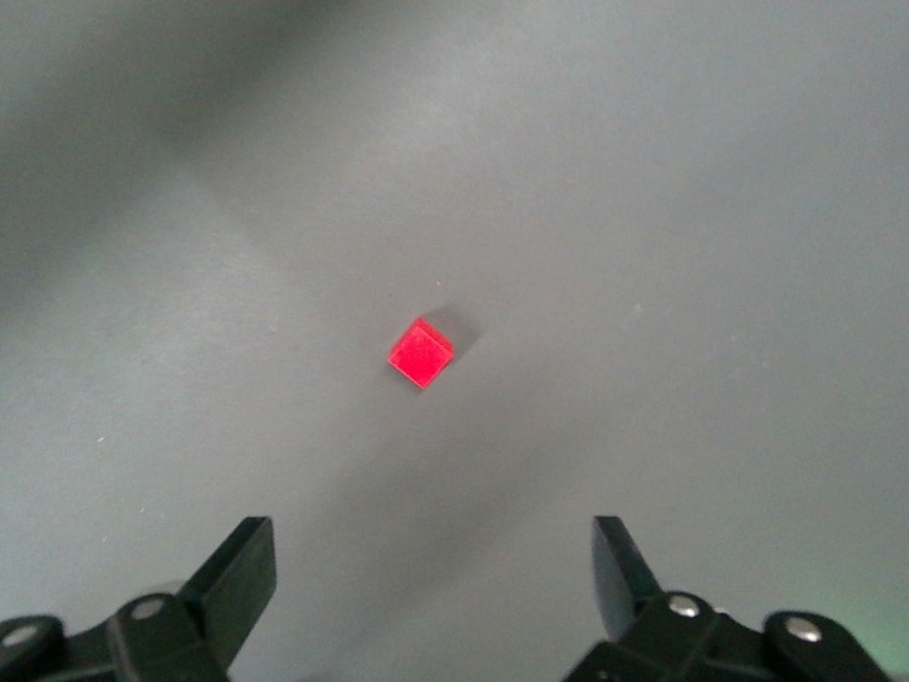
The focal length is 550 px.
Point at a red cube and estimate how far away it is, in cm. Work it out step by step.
Location: (421, 354)
Edges: (405, 374), (438, 333)
Size in the image = √((438 − 405)² + (374 − 333)²) = 53 px
Actual size ≈ 4.1 cm
Distance = focal length × actual size / size in the image = 550 × 4.1 / 53 = 42.5 cm
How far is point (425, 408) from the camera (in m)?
0.457
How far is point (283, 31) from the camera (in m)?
0.390
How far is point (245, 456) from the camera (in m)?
0.460
